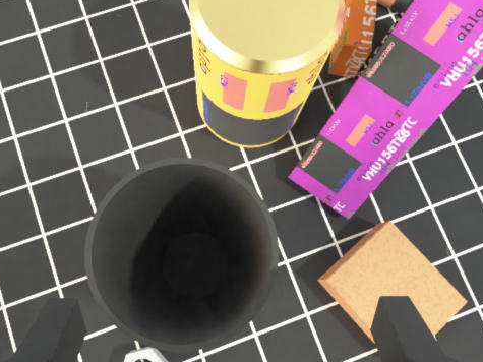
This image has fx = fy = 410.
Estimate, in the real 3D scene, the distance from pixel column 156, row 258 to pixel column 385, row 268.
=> 14 centimeters
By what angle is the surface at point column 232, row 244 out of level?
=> 78 degrees
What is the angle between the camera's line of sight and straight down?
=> 15 degrees
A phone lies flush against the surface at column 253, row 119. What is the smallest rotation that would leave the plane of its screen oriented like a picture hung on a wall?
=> 0 degrees
